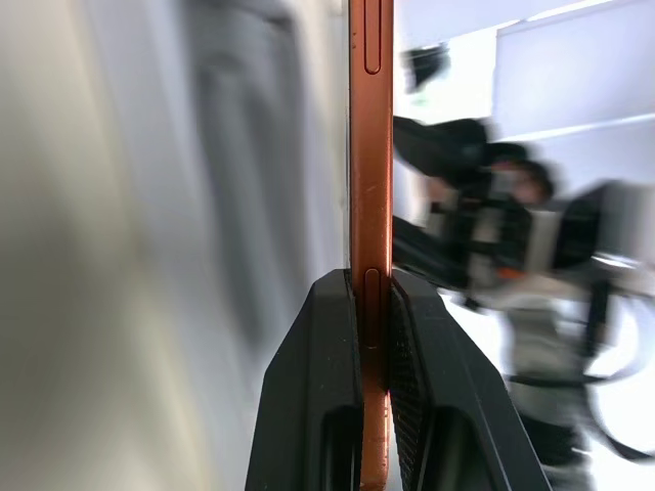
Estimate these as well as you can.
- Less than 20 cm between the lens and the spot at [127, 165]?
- yes
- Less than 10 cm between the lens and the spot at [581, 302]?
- no
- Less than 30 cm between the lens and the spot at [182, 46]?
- yes
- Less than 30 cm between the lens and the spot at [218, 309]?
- yes
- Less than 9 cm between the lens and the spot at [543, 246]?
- no
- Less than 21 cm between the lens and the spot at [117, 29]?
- yes
